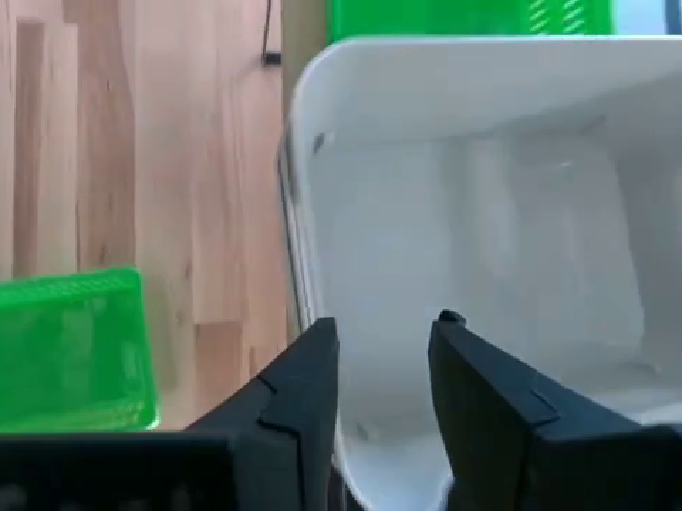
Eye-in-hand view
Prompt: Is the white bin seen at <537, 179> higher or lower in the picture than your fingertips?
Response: higher

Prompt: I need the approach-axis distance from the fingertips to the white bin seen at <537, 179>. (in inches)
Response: 5.8

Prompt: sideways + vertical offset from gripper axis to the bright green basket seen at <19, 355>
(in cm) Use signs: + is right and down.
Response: (-25.5, 13.6)

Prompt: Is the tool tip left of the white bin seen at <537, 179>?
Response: yes

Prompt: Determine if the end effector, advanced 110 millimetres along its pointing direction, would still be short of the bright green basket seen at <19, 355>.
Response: yes

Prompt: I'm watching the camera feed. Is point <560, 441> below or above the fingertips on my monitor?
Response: below

